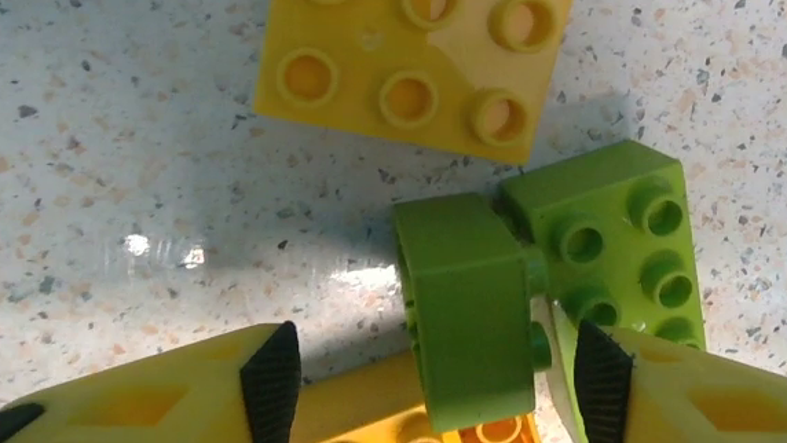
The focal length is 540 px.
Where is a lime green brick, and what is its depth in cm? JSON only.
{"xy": [465, 308], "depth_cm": 8.7}
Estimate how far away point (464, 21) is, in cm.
8.7
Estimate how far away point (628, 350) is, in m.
0.077
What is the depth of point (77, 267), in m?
0.105
